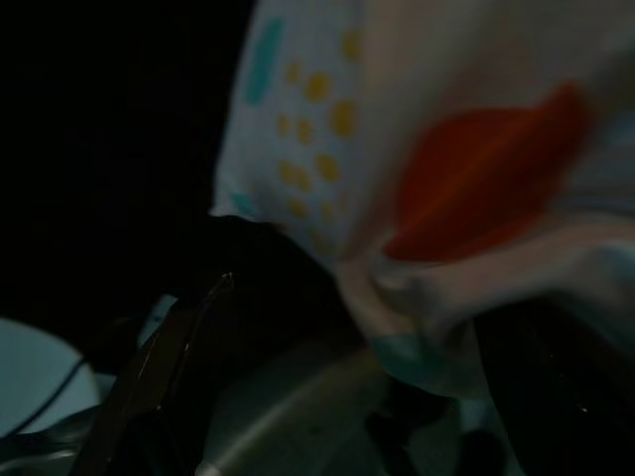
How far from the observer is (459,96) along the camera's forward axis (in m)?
0.080

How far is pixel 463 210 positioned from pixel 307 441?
0.211 meters

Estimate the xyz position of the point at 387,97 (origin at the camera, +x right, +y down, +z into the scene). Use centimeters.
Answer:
(1.5, -2.9, 8.7)

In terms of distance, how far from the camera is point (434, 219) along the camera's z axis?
0.283 ft

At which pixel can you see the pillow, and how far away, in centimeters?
(475, 178), 7.8 centimeters

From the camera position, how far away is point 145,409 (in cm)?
6.8

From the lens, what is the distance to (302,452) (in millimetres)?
241

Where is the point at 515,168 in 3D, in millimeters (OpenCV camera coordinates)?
(38, -12, 77)

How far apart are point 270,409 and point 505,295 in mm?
203

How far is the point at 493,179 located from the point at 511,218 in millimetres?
11

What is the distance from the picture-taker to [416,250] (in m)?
0.094

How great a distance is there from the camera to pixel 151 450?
2.72 inches

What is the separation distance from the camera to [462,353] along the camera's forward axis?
10.0 cm

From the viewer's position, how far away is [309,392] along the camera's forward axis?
24.4cm

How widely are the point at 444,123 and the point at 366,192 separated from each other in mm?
25
